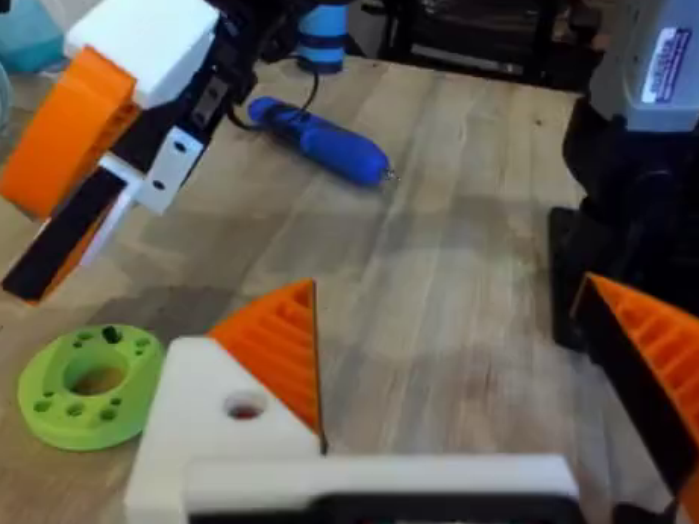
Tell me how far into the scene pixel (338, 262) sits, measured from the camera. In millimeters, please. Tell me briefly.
From the lens, pixel (338, 262) is about 474 millimeters away.
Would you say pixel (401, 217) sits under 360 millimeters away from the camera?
no
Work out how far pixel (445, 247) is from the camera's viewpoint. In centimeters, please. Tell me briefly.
Seen from the camera, pixel (445, 247) lies at a depth of 50.9 centimeters.
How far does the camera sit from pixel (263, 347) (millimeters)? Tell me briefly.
The range from the camera to pixel (263, 347) is 129 millimeters.
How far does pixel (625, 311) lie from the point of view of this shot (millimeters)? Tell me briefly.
From the lens, pixel (625, 311) is about 149 millimeters away.
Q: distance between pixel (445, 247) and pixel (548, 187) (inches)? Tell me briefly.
The segment joining pixel (445, 247) and pixel (548, 187) has a length of 7.4 inches.
